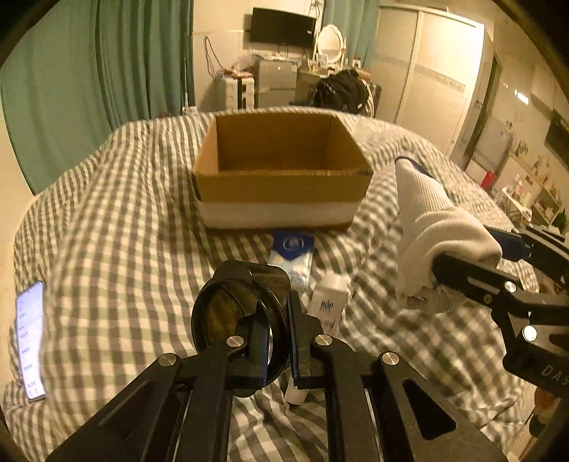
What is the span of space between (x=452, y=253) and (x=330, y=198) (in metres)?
0.19

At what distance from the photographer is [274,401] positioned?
158 millimetres

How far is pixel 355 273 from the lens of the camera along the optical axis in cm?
28.4

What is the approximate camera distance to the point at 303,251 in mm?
275

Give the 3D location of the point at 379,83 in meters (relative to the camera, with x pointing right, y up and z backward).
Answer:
(1.417, 2.171, -2.138)

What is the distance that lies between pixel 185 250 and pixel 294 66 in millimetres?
2204

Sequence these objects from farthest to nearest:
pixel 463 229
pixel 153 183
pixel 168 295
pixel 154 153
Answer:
pixel 154 153 > pixel 153 183 > pixel 168 295 > pixel 463 229

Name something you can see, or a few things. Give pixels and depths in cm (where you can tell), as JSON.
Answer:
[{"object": "lit phone", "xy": [30, 341]}, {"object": "open cardboard box", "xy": [281, 178], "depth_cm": 23.3}, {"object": "glove", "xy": [434, 235], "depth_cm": 10.4}, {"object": "round dark compact mirror", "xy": [235, 313]}, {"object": "white bottle", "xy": [329, 302], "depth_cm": 18.3}, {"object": "blue tissue pack", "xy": [293, 254], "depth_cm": 27.1}]

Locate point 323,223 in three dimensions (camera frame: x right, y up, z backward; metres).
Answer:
(0.067, 0.028, -0.304)

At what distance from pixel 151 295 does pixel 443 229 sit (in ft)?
0.80

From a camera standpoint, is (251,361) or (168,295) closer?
(251,361)

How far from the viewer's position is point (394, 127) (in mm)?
691

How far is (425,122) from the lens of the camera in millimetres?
1817

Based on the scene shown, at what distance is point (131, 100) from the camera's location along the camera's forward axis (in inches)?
58.01

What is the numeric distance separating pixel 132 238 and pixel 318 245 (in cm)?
23.7

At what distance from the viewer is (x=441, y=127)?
1653 millimetres

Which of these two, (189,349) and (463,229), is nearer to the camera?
(463,229)

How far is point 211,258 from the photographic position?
0.28 meters
